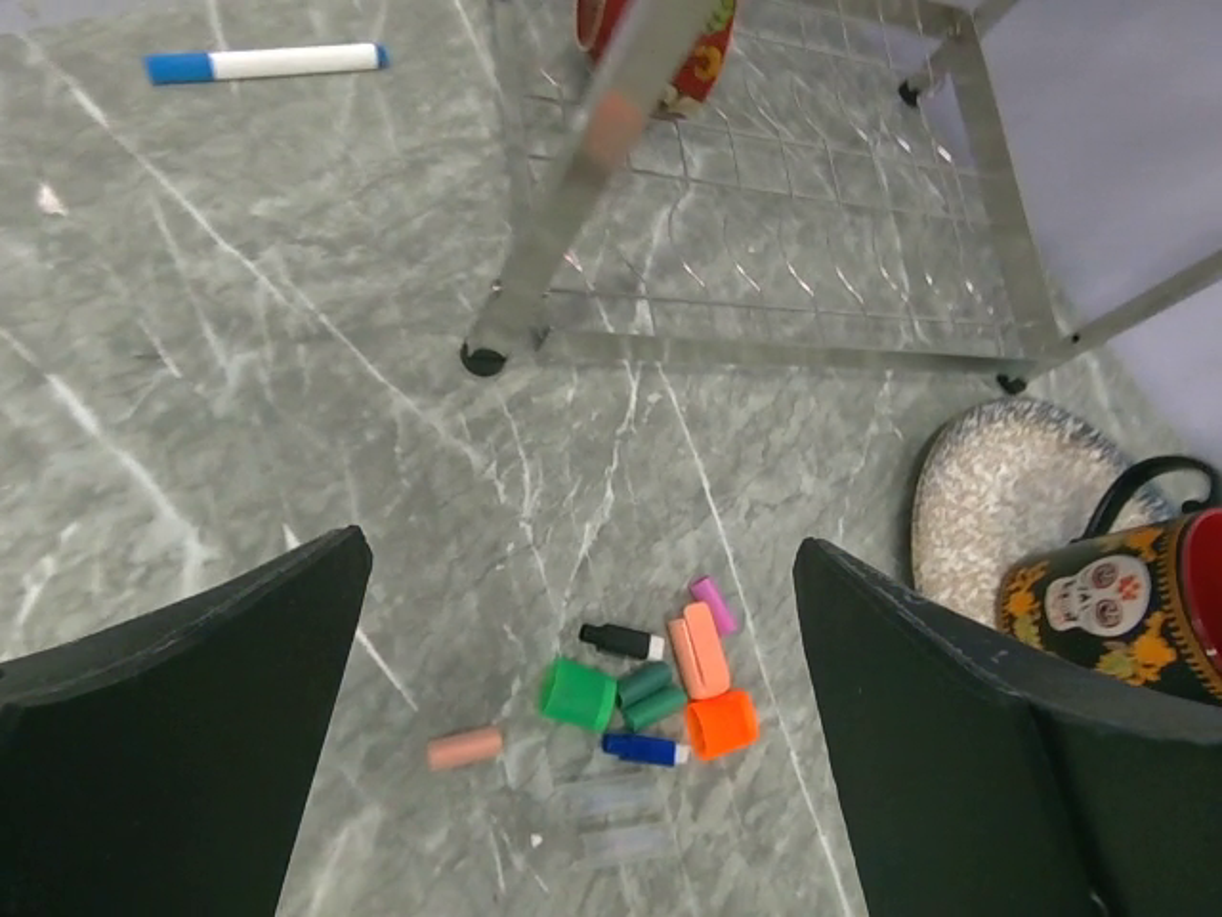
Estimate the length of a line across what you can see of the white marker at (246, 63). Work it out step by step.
True size ≈ 12.1 cm
Edge pixels: (148, 70), (386, 54)
Apparent size = √((386 − 148)² + (70 − 54)²) = 239 px
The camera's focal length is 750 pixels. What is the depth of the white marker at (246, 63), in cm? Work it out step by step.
Depth = focal length × true size ÷ apparent size = 750 × 12.1 ÷ 239 = 38.0 cm
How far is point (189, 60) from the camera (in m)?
0.372
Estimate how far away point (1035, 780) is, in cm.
6.5
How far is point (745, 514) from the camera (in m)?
0.419
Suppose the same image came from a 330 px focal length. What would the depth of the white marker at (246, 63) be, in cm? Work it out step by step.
Depth = focal length × true size ÷ apparent size = 330 × 12.1 ÷ 239 = 16.7 cm
